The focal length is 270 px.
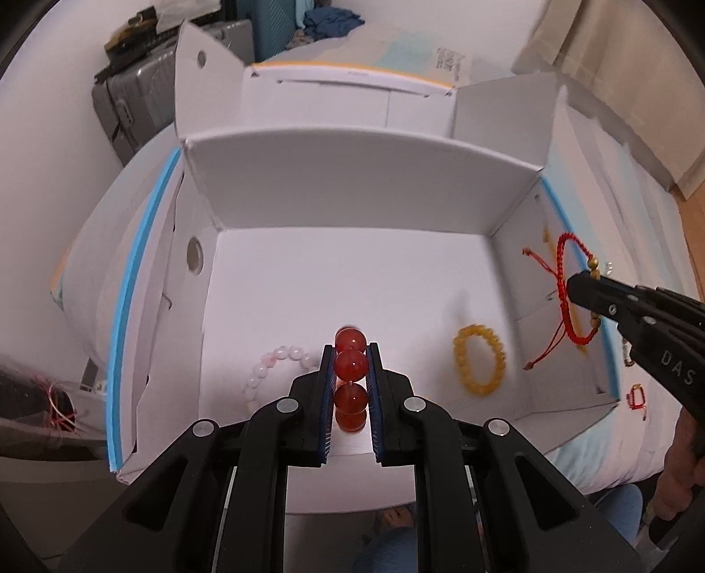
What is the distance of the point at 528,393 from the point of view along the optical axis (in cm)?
23.2

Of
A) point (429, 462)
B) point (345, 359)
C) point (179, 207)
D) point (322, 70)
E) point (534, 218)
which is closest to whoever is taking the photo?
point (429, 462)

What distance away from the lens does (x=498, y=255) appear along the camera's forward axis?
0.301 m

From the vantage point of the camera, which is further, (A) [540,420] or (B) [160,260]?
(A) [540,420]

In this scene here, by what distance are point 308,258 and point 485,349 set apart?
0.200m

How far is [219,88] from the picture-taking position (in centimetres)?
21.7

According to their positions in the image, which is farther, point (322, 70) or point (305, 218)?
point (322, 70)

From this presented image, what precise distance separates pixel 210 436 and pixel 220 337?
0.183 meters

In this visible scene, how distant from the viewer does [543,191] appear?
210 millimetres

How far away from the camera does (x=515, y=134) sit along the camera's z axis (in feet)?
0.794

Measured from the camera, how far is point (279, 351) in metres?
0.218

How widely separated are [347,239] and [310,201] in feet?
0.190

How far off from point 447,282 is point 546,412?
17.9 centimetres

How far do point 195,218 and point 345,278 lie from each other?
5.99 inches

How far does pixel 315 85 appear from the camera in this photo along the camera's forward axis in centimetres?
32.6

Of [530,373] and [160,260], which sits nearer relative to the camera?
[160,260]

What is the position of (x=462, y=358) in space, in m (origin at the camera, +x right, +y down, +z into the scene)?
(0.104, 0.068, 0.238)

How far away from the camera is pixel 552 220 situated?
20.4 centimetres

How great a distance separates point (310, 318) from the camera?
0.793ft

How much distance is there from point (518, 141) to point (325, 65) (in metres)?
0.293

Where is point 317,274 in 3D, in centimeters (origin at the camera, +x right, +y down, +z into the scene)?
(-3.4, -1.2, 26.0)

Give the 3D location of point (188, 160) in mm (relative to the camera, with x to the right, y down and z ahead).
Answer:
(-132, -102, 174)

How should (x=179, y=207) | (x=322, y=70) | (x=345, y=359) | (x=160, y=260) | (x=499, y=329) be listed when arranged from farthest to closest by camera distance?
(x=322, y=70) > (x=499, y=329) > (x=179, y=207) > (x=160, y=260) > (x=345, y=359)
